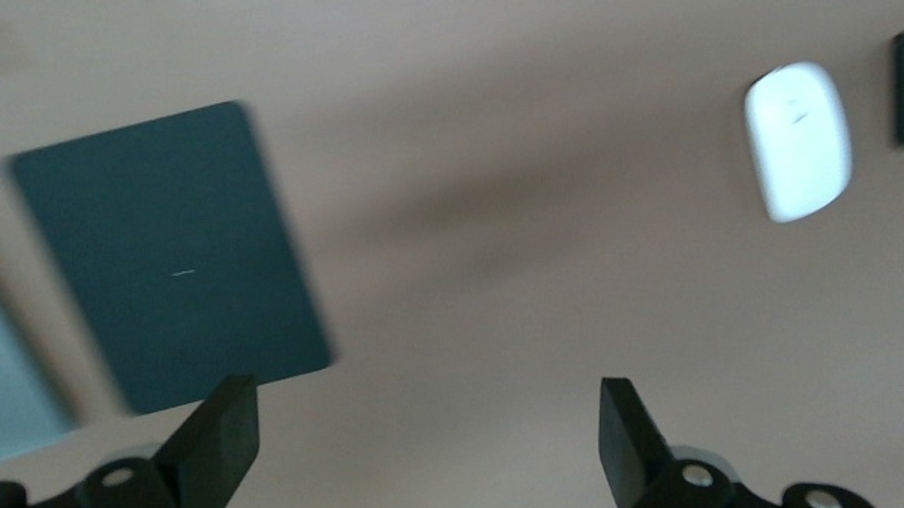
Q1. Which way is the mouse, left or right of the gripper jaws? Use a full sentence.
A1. The lateral correction needed for the mouse is to the right.

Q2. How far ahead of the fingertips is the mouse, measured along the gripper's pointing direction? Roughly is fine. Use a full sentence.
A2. Moving straight along its axis, the tool tip reaches the level of the mouse after 24 cm.

